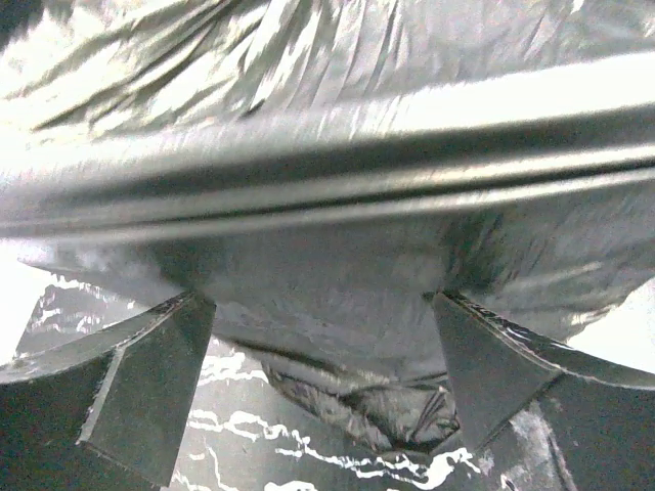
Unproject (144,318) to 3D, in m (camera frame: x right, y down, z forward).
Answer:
(-0.051, 0.019, 0.111)

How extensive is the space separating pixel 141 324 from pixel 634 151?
0.121 m

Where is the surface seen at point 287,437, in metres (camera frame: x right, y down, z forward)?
(-0.039, 0.177, 0.374)

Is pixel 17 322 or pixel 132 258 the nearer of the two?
pixel 132 258

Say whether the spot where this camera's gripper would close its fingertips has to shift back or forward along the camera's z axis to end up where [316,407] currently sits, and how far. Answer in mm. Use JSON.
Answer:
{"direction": "forward", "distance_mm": 222}

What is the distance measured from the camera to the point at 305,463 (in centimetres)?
35.9

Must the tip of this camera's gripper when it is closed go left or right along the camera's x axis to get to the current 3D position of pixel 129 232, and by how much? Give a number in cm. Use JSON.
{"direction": "left", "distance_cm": 5.1}

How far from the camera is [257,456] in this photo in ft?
1.221

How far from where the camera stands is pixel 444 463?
0.331 m

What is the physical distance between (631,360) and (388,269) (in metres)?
0.327

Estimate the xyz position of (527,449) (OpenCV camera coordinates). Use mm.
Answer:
(41, 41, 81)

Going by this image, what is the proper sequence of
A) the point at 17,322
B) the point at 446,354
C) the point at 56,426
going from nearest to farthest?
the point at 56,426, the point at 446,354, the point at 17,322

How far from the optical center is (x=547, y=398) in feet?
0.245

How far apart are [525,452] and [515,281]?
65mm

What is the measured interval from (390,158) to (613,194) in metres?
0.053

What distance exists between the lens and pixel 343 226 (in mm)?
100

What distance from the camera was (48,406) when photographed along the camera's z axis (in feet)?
0.201

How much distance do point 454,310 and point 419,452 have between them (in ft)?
0.868

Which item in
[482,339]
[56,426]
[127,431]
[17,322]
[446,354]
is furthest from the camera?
[17,322]

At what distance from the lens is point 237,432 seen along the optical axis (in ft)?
1.272

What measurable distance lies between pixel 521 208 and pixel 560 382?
0.132ft

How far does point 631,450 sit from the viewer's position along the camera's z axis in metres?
0.057

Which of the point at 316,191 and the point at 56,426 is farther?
the point at 316,191

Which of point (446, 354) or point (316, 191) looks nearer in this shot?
point (316, 191)

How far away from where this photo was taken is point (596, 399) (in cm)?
6.1

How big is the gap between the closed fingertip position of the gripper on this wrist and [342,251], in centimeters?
4.3

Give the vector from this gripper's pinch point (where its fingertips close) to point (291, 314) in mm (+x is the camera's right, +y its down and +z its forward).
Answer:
(-13, 7, 10)
